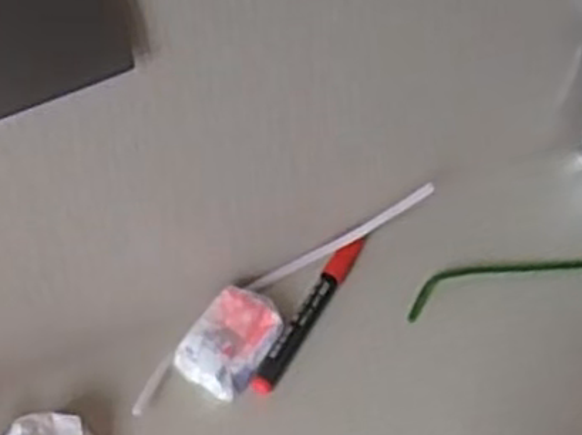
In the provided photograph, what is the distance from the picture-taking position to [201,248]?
2.111 feet

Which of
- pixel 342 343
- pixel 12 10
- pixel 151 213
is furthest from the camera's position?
pixel 342 343

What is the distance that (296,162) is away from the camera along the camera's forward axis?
0.62 metres

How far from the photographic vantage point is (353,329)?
2.213ft

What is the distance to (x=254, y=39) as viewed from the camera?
52.3 centimetres

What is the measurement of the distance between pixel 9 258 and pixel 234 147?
6.12 inches

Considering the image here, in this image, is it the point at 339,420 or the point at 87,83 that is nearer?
the point at 87,83

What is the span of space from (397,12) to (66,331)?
31.0 cm

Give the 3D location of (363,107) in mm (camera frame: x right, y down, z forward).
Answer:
(48, -74, 620)

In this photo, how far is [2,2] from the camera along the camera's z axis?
431 mm

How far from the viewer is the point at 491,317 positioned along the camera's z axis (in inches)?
26.73

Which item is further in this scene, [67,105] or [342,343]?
[342,343]

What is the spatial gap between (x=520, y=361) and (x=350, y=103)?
22.0 centimetres

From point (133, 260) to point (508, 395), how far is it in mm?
274

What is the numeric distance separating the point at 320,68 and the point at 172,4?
0.407ft

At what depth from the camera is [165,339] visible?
68.1 centimetres

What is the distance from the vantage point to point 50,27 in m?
0.45

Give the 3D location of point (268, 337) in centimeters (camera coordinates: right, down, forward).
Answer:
(-1.6, 8.5, 66.0)

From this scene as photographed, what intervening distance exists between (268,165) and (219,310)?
118 mm

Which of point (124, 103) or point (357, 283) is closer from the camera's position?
point (124, 103)

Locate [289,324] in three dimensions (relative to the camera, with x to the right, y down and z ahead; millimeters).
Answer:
(-1, 77, 670)

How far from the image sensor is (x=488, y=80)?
0.67 metres

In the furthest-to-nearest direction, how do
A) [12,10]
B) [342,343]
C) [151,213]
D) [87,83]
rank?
1. [342,343]
2. [151,213]
3. [87,83]
4. [12,10]
